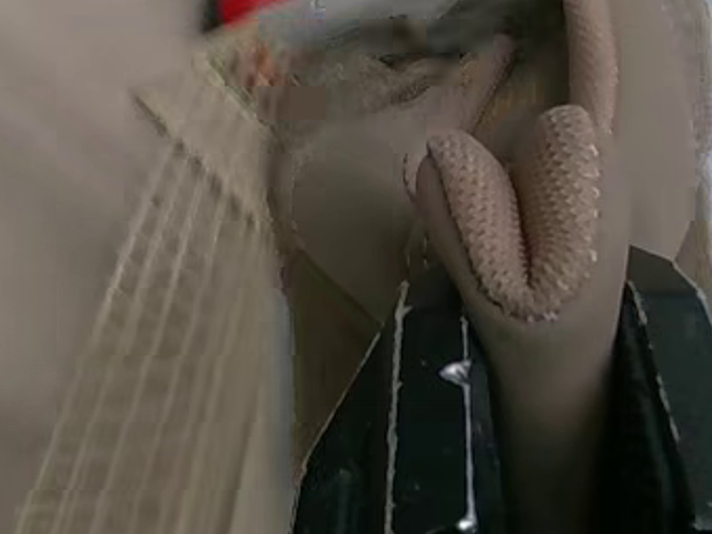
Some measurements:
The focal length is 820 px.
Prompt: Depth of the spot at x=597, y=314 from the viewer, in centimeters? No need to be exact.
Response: 7 cm

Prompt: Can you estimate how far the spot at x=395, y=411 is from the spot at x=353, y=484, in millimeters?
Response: 6 mm

